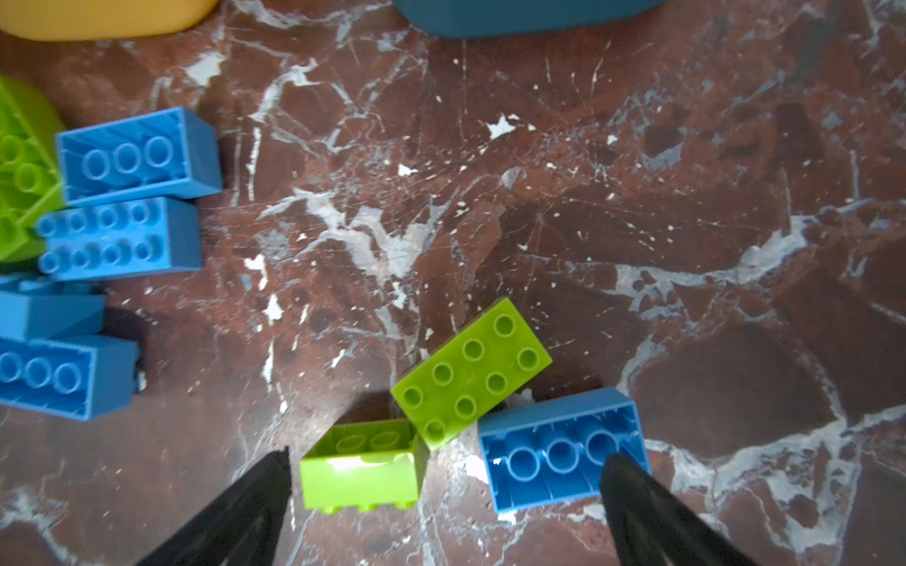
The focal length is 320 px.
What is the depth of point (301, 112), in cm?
16.2
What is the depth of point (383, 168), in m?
0.16
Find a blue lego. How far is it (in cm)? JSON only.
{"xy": [133, 238], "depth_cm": 15.0}
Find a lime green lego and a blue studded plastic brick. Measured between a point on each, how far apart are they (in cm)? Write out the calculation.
Lime green lego: pixel (495, 356), depth ≈ 13.7 cm
Blue studded plastic brick: pixel (549, 443), depth ≈ 13.1 cm
Difference across the image ≈ 3.8 cm
Depth difference = 13.7 - 13.1 = 0.6 cm
Distance = sqrt(difference across the image^2 + depth difference^2) = sqrt(3.8^2 + 0.6^2) = 3.8 cm
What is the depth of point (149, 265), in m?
0.15
